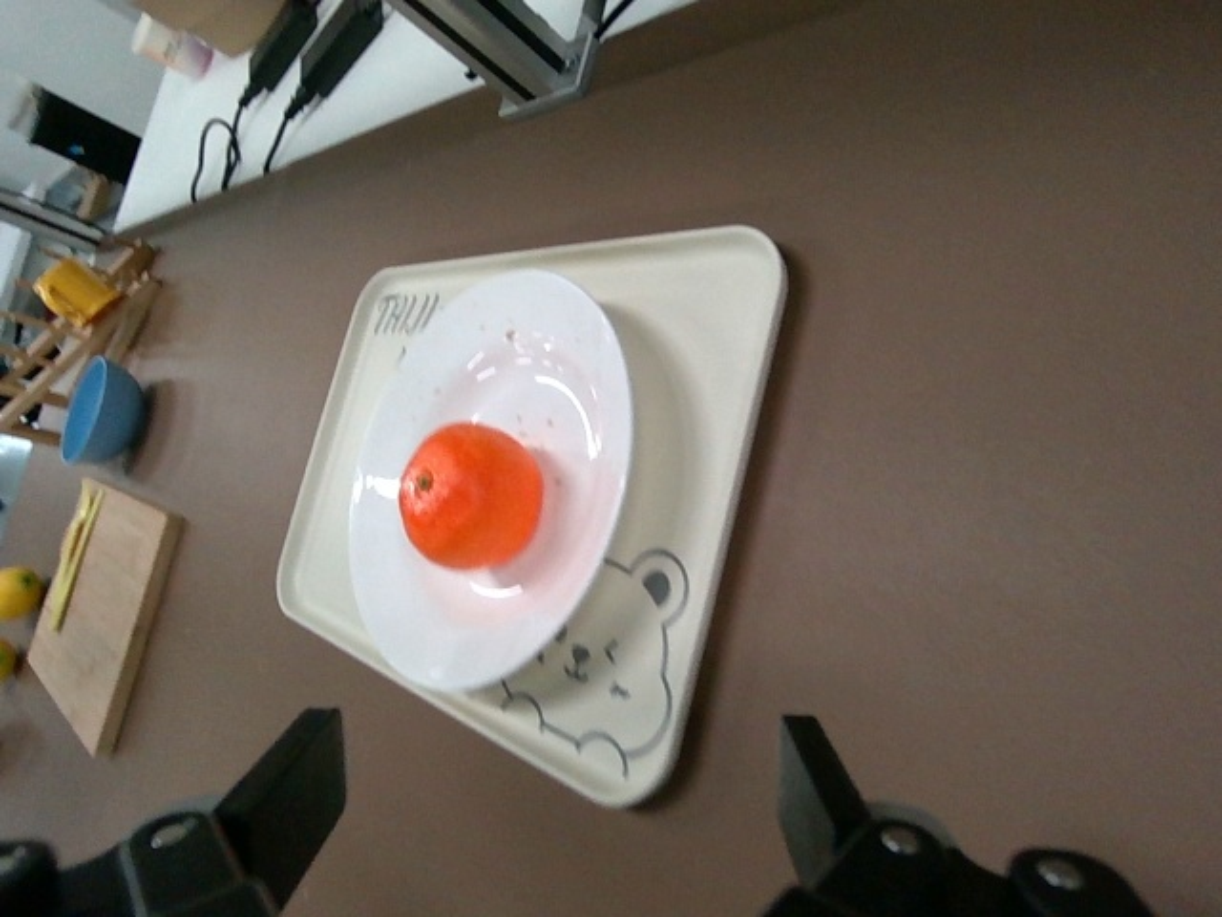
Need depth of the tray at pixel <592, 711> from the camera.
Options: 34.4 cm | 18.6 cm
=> 34.4 cm
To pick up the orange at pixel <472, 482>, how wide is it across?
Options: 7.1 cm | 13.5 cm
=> 7.1 cm
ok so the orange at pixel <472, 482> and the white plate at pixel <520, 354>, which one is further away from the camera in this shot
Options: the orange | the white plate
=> the white plate
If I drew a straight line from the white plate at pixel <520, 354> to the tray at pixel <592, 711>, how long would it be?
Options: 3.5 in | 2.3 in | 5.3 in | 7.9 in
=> 7.9 in
